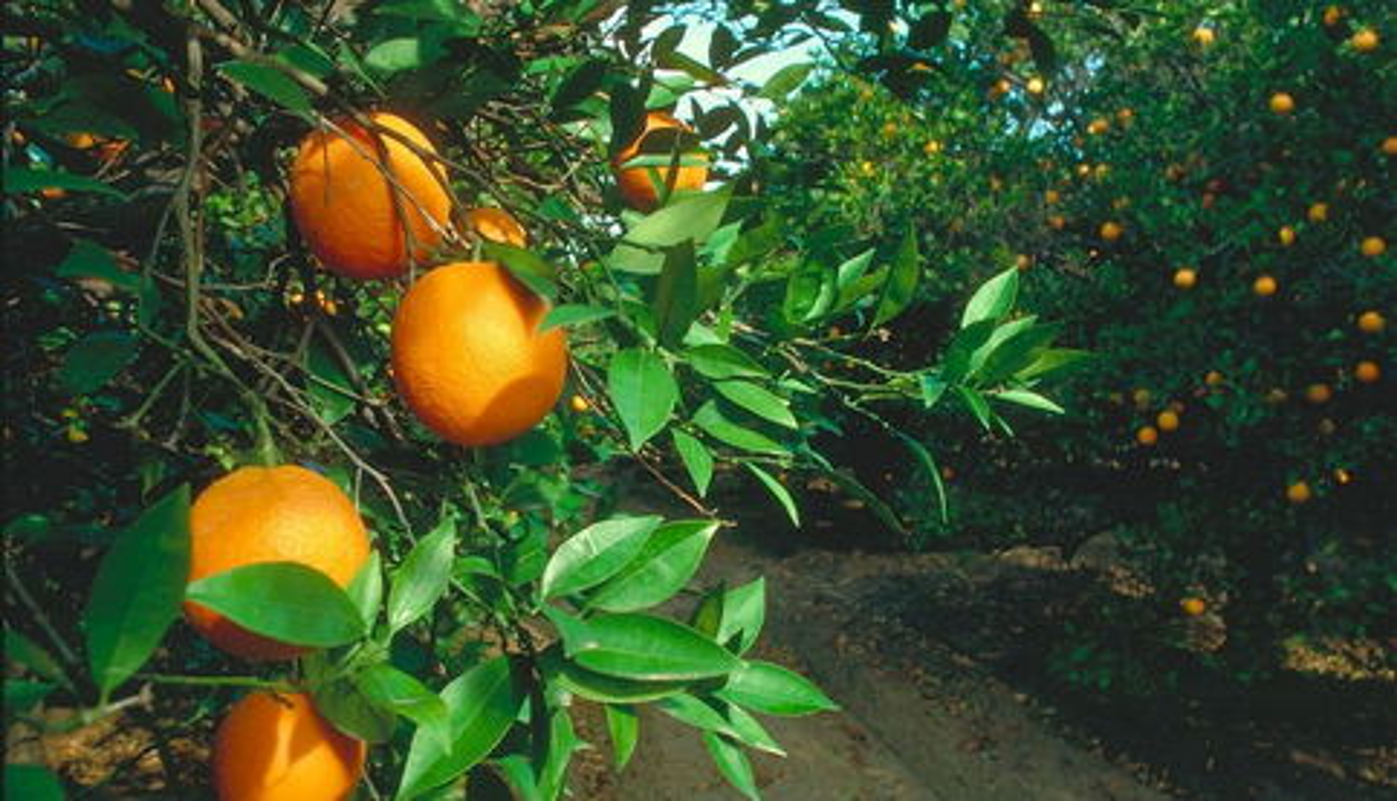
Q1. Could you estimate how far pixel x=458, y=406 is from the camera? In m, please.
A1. It's about 0.677 m away.

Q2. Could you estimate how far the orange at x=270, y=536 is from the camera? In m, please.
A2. It's about 0.610 m away.

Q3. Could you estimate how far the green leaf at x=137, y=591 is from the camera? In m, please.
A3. It's about 0.469 m away.

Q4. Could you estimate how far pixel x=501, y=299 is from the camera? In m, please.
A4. It's about 0.669 m away.

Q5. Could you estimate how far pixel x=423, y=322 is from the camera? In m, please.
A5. It's about 0.670 m away.

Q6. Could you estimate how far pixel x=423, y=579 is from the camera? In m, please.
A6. It's about 0.650 m away.

